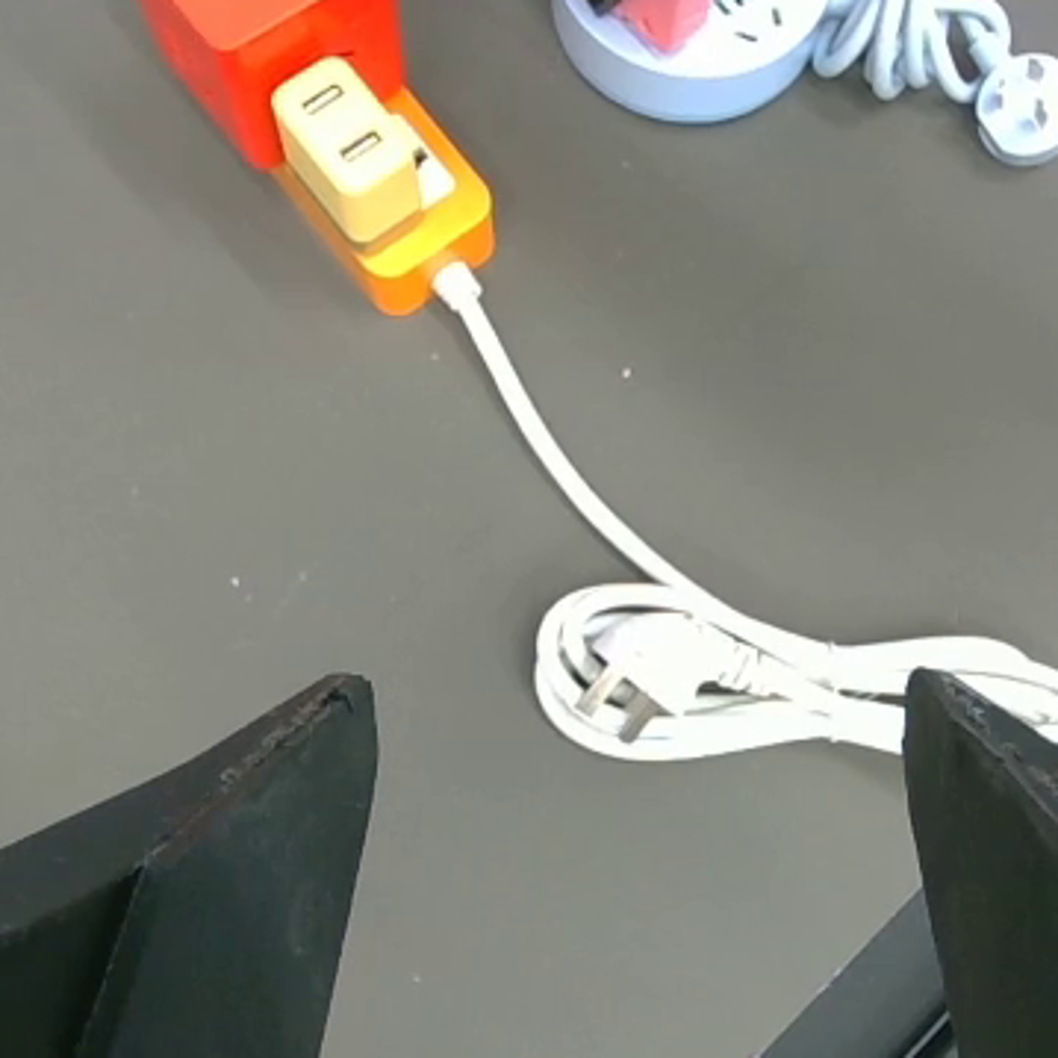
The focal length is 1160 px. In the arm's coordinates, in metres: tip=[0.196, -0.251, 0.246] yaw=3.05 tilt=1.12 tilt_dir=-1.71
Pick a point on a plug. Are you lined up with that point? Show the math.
Plug: pixel (1030, 101)
Going straight down, the gripper lands at: (570, 787)
Offset right in the picture ≈ 0.160 m
Offset up in the picture ≈ 0.241 m
Picture right, in the arm's axes = (cos(yaw), sin(yaw)) = (cos(3.05), sin(3.05)) = (-0.996, 0.091)
Picture up, in the arm's axes = (-sin(yaw), cos(yaw)) = (-0.091, -0.996)
Move = offset right · picture right + offset up · picture up = 0.160 · (-0.996, 0.091) + 0.241 · (-0.091, -0.996) = (-0.181, -0.225) m
Goal = tip + move = (0.196, -0.251) + (-0.181, -0.225) = (0.015, -0.476) m
Distance to move = √((-0.181)² + (-0.225)²) = 0.289 m
Lined up (within 0.02 m)? 0.289 ≥ 0.02, so no
